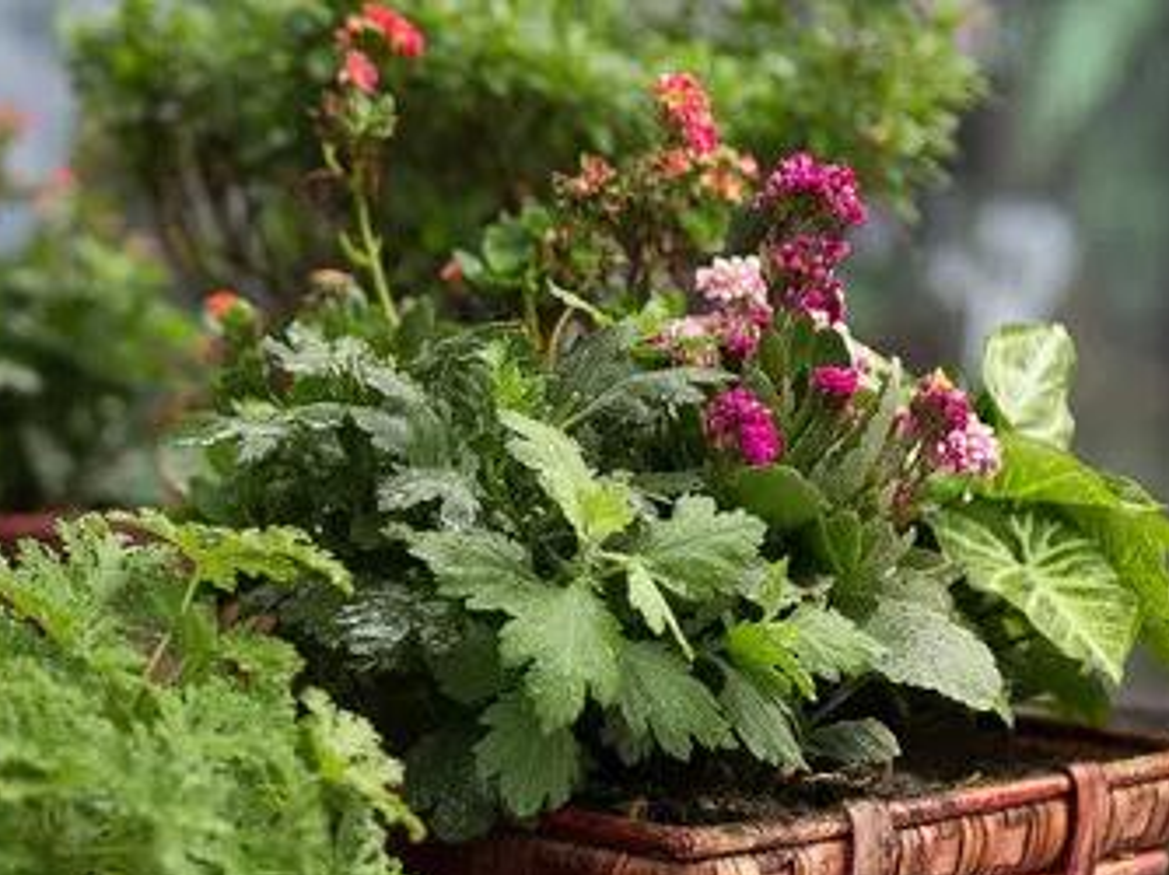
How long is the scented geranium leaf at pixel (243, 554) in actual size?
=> 0.3 ft
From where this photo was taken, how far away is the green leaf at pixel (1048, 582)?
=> 6.5 ft
